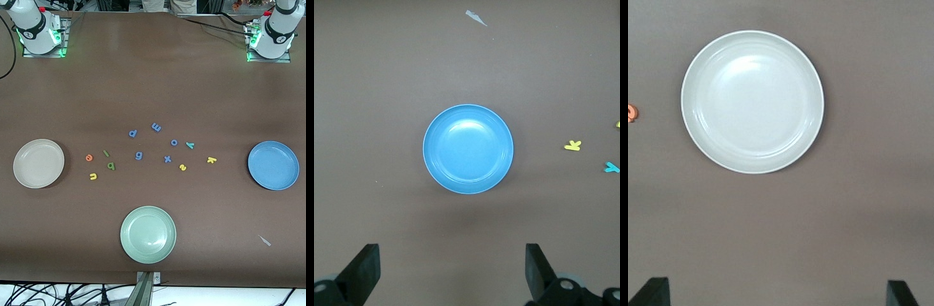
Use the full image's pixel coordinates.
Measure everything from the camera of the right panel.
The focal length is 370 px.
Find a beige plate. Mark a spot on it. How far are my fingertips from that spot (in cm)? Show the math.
Where the fingertips would meet: pixel (781, 288), depth ~ 16.4 cm
Beige plate: pixel (753, 101), depth ~ 53.2 cm
Forward = object depth - fingertip depth = 53.2 - 16.4 = 36.8 cm
Right of the fingertips ~ -6.5 cm
Down from the fingertips ~ -13.5 cm
Straight-line distance = sqrt(forward**2 + right**2 + down**2) = sqrt(36.8**2 + (-6.5)**2 + (-13.5)**2) = 39.7 cm
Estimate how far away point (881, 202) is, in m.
0.566
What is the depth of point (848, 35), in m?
0.514
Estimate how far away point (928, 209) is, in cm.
56.7
